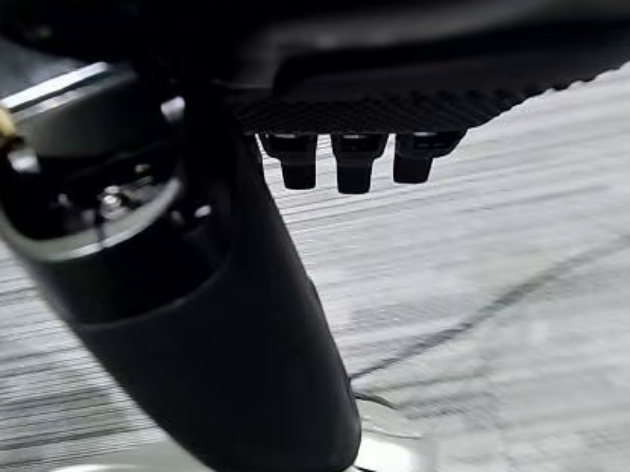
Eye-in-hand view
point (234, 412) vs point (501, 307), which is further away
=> point (501, 307)
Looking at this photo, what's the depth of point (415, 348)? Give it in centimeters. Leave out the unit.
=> 62.3
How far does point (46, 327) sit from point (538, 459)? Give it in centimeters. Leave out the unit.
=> 74.3
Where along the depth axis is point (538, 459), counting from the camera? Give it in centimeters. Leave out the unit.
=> 54.0
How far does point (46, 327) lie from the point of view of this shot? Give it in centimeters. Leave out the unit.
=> 73.7
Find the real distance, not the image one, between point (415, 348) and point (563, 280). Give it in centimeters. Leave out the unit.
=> 23.2
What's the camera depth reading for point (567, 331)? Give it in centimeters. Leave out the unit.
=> 60.5
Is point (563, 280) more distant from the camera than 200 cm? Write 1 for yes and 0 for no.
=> 0
